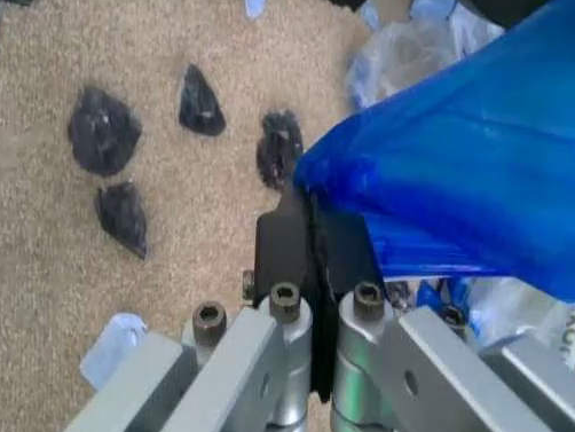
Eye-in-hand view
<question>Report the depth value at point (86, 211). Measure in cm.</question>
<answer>I'd estimate 29.3 cm.</answer>
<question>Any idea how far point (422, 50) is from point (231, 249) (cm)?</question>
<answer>roughly 37.8 cm</answer>
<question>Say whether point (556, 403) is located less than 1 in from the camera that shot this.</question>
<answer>No</answer>
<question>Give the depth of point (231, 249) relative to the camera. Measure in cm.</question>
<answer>It's roughly 36.5 cm from the lens.</answer>
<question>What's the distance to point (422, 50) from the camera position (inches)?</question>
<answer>About 21.8 in.</answer>
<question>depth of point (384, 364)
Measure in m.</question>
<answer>The camera is 0.085 m from point (384, 364).</answer>
